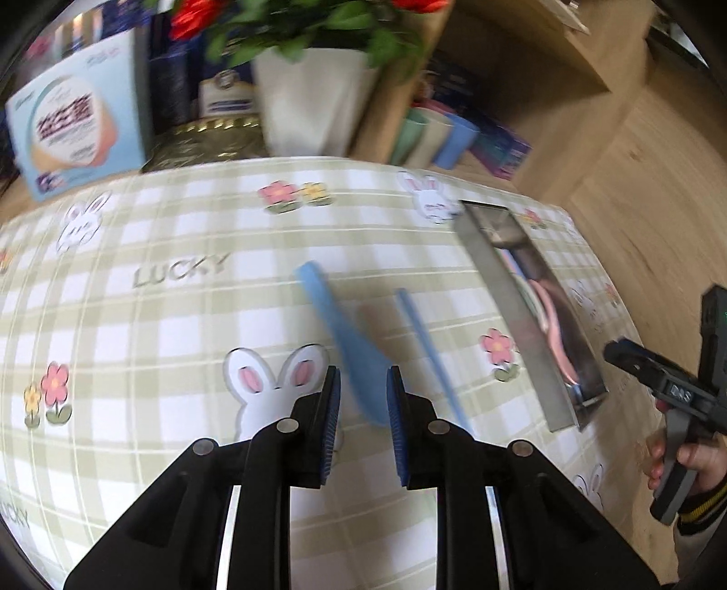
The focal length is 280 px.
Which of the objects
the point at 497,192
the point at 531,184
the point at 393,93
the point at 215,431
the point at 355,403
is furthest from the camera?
the point at 531,184

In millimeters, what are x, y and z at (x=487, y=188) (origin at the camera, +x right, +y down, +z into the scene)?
(235, -212, 453)

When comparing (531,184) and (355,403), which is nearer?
(355,403)

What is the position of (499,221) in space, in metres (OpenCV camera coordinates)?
(0.193, -0.113, 0.347)

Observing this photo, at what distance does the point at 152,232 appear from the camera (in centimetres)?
21.6

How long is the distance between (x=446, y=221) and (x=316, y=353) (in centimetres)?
24.5

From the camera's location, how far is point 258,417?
164mm

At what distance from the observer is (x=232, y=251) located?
23.0cm

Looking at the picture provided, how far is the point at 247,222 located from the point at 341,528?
27.2 centimetres

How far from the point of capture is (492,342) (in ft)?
0.825

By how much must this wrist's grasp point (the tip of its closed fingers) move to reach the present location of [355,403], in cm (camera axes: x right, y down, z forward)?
(-0.4, 3.7, 5.7)

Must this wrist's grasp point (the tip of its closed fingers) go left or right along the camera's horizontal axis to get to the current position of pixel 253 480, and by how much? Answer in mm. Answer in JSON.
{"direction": "left", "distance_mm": 25}

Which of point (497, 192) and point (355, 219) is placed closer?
point (355, 219)

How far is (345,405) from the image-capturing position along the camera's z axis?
0.185 m

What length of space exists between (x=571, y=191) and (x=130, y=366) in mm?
845

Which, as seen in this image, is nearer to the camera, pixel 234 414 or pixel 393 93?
pixel 234 414

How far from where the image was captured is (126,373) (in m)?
0.146

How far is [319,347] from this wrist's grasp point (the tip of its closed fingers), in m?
0.080

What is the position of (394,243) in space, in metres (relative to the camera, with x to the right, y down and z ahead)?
(0.034, -0.061, 0.287)

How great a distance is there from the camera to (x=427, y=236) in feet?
1.022

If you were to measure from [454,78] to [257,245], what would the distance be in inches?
24.48

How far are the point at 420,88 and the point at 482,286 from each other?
0.441 m

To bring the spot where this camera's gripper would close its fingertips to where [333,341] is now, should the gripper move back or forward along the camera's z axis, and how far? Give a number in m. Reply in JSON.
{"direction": "forward", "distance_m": 0.079}

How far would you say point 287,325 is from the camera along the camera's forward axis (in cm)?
20.7

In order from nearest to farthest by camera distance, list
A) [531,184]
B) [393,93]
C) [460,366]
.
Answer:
[460,366] → [393,93] → [531,184]

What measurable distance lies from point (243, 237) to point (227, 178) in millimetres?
107

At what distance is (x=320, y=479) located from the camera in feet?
0.210
